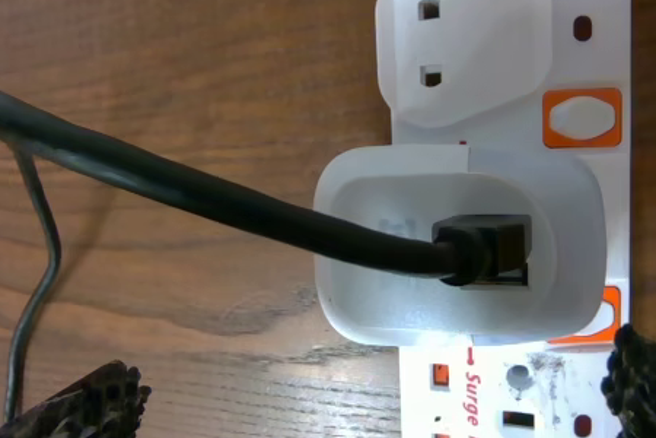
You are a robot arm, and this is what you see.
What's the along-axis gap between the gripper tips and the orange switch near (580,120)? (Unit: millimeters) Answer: 54 mm
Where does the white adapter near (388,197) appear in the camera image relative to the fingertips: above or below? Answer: above
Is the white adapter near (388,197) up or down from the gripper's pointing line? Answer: up
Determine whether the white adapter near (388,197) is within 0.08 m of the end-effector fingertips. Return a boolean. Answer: true
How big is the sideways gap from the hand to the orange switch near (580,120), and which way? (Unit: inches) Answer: 2.4 in right
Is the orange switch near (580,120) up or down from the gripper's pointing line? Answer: up
